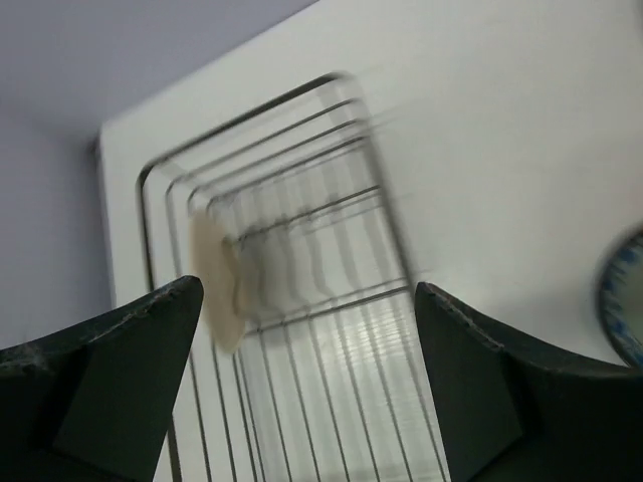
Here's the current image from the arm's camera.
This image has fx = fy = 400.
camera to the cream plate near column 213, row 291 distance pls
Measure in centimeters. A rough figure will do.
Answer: 37 cm or so.
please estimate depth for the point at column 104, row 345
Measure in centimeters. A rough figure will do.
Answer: Estimated at 9 cm.
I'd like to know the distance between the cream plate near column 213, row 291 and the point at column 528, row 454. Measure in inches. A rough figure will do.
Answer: Straight line: 13 in.
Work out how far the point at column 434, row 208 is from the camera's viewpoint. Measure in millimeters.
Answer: Estimated at 407 mm.
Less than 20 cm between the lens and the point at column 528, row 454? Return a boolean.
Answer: true
